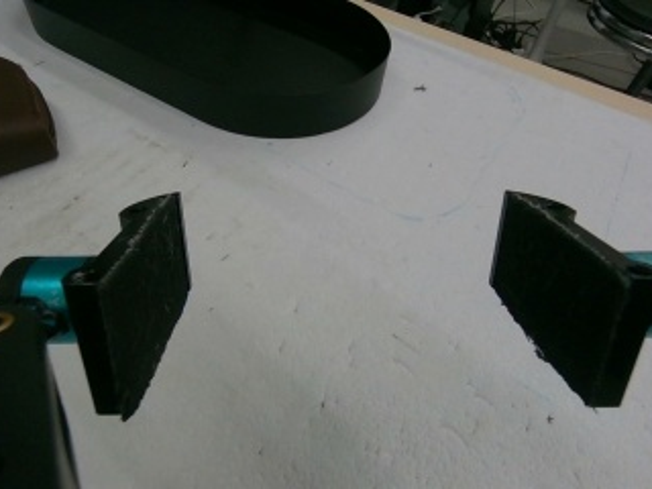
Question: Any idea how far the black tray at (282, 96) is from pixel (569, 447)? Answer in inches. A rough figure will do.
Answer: 8 inches.

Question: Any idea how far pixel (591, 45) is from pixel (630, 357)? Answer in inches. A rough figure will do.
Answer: 89 inches.

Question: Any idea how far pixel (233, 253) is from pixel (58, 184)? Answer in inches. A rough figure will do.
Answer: 4 inches.

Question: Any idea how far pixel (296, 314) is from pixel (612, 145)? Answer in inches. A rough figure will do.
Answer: 10 inches.

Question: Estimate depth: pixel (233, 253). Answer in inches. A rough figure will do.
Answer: 8 inches.

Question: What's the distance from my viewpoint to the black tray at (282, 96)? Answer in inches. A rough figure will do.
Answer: 10 inches.

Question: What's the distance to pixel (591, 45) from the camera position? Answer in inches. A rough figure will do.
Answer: 75 inches.

